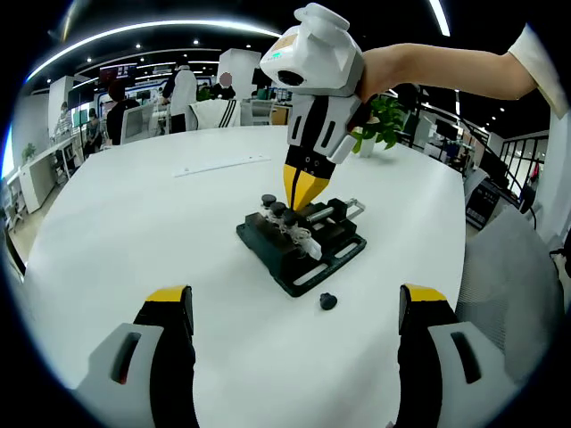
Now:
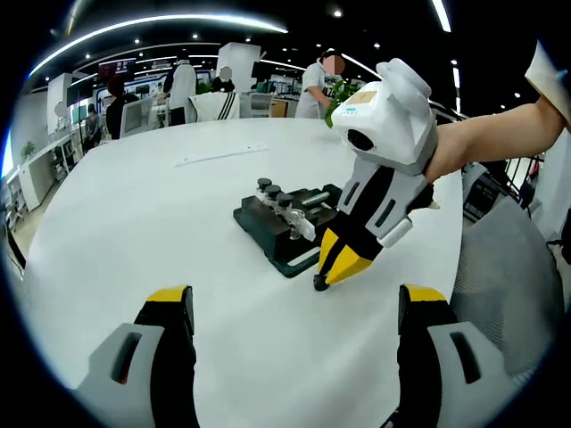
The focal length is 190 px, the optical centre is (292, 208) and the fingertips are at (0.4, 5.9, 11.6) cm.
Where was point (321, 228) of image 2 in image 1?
[327, 245]
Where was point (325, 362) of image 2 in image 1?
[325, 369]
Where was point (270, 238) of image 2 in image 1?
[276, 257]
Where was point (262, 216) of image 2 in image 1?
[267, 234]
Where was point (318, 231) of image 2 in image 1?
[324, 249]
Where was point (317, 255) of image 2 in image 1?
[323, 273]
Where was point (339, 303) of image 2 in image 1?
[343, 318]
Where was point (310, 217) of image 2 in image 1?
[316, 235]
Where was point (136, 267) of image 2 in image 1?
[137, 280]
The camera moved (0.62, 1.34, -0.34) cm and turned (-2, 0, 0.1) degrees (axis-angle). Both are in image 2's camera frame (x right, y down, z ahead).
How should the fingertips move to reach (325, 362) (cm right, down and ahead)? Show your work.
Match in image 1: (325, 369)
Lens distortion: too large to triangulate
Estimated depth ≈ 12.3 cm
Right of the camera ≈ 2.9 cm
Down from the camera ≈ 13.5 cm
Offset = (right, down, depth) − fingertips = (2.9, 13.5, 12.3) − (0.4, 5.9, 11.6) = (2.5, 7.6, 0.7) cm
Between the fingers? no
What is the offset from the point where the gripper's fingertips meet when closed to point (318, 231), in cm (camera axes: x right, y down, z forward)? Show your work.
Match in image 1: (324, 249)
Lens distortion: small
With the camera's turn undone = (324, 249) rotated by (2, 0, -0.1) degrees = (324, 242)
Disparity in y = 242 − 231 = 11 px
Pixels from centre = 242 − 208 = 34 px
Depth = (focal length × move down − pixels from centre × move ahead) ÷ disparity = (190 × 1.34 − 34 × (-0.34)) ÷ 11 = (254.6 − (-11.56)) ÷ 11 = 266.16 ÷ 11 = 24.2 cm
Right of the camera = (x − centre x) × depth ÷ focal length = (318 − 292) × 24.2 ÷ 190 = 3.3 cm
Down from the camera = (y − centre y) × depth ÷ focal length = (231 − 208) × 24.2 ÷ 190 = 2.9 cm
Offset = (right, down, depth) − fingertips = (3.3, 2.9, 24.2) − (0.4, 5.9, 11.6) = (2.9, -3.0, 12.6) cm
Between the fingers? no
